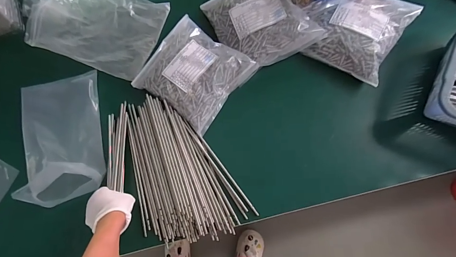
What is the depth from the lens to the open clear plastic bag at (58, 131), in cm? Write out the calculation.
Edges: (56, 80), (56, 206)
Physical span parallel to the image plane: about 26.5 cm
Span in the image = 206 - 80 = 126 px
Focal length: about 270 px
Distance from the camera = focal length * physical span / span in the image = 270 * 26.5 / 126 = 56.8 cm
